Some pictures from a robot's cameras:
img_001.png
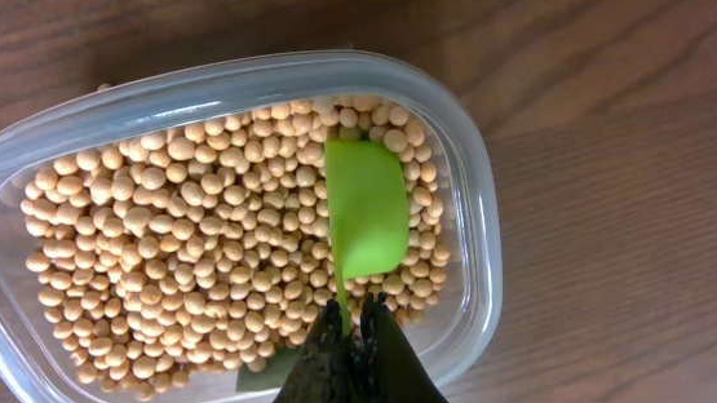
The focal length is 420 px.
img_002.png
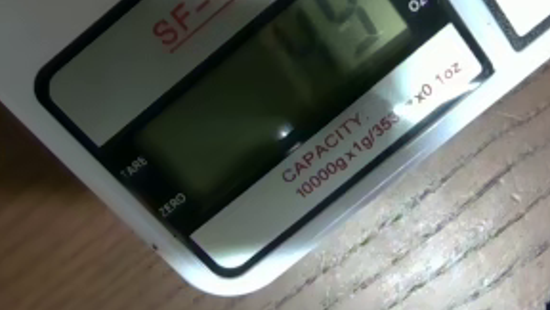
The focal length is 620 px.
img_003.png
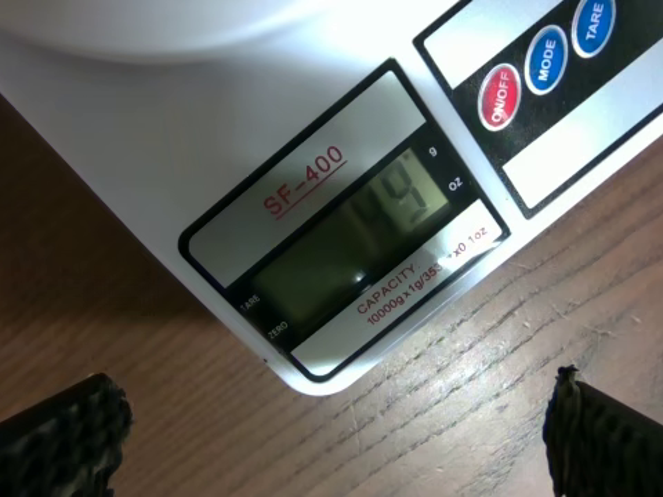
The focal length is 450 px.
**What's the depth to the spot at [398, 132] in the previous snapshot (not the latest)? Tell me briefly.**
Maybe 122 mm.

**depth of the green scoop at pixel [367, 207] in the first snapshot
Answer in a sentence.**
The camera is 126 mm from the green scoop at pixel [367, 207] in the first snapshot.

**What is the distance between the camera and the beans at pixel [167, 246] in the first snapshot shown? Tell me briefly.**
Estimated at 133 mm.

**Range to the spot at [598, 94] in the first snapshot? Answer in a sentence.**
The depth is 189 mm.

